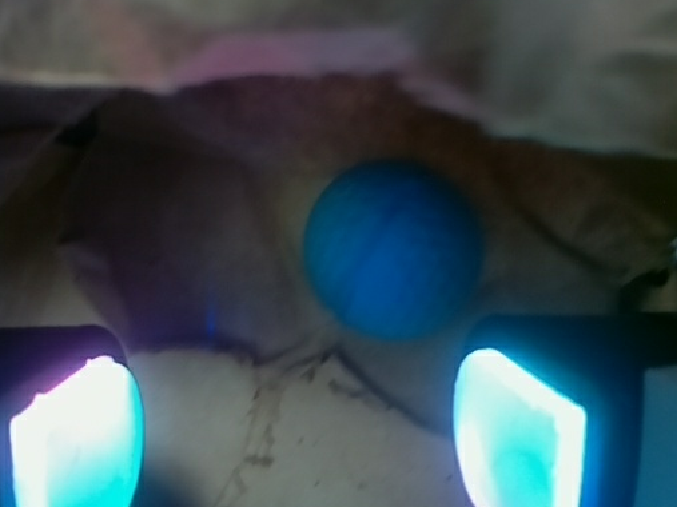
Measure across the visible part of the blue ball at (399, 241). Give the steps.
Actual size ≈ 3.7 cm
Endpoints: (332, 309), (453, 188)
Apparent size = √((453 − 332)² + (309 − 188)²) = 171 px
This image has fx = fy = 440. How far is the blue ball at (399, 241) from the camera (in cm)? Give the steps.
Distance = focal length × actual size / apparent size = 440 × 3.7 / 171 = 9.5 cm
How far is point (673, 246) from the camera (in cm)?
10.1
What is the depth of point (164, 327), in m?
0.11
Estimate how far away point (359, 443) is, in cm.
10.9
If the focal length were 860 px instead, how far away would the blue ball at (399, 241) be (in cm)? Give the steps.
Distance = focal length × actual size / apparent size = 860 × 3.7 / 171 = 18.6 cm
